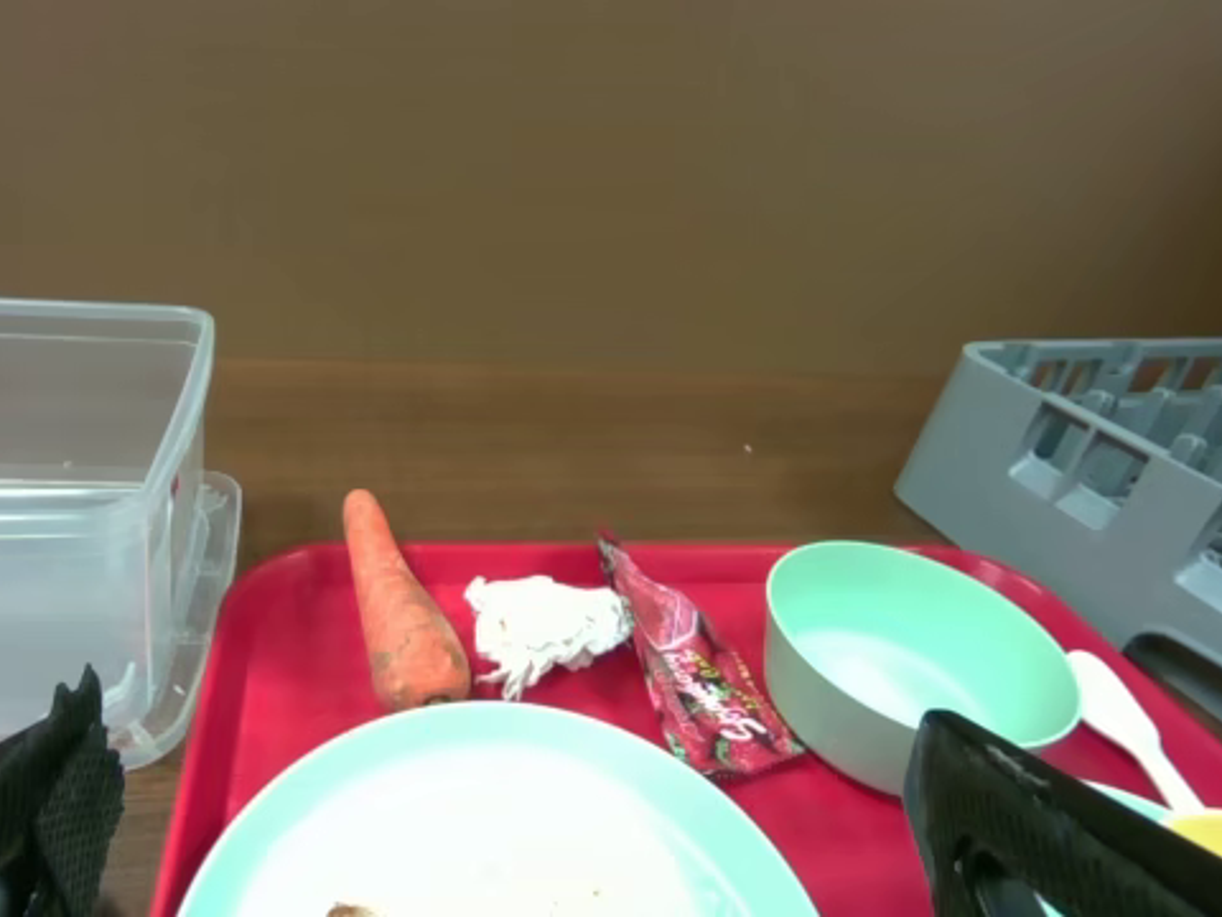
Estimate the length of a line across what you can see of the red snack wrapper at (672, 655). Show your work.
Physical size ≈ 12.0 cm
Edges: (598, 547), (754, 774)
Size in pixels = √((754 − 598)² + (774 − 547)²) = 275 px
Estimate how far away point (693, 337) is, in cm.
67.2
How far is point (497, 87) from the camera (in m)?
0.55
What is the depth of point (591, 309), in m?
0.64
